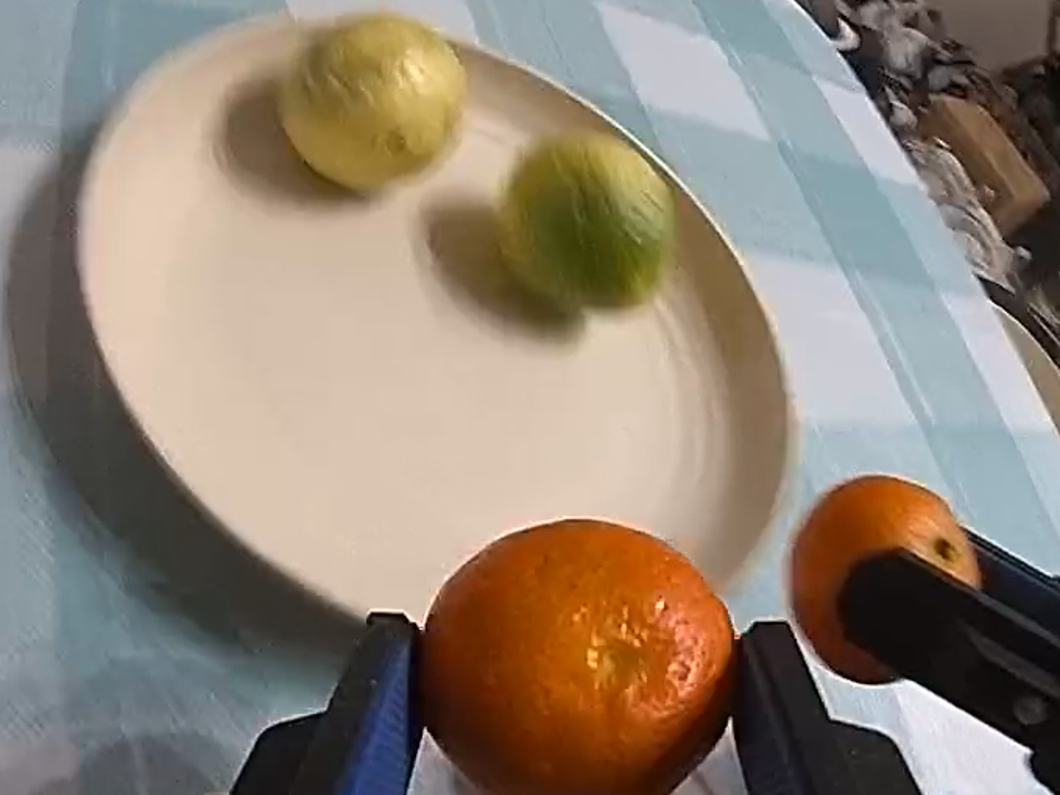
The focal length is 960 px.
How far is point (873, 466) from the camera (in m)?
0.33
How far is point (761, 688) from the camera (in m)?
0.11
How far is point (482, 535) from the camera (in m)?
0.22
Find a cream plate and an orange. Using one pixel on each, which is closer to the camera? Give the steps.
Cream plate: at (339, 370), depth ≈ 22.7 cm
Orange: at (582, 644), depth ≈ 10.9 cm
Depths: 10.9 < 22.7
Answer: orange
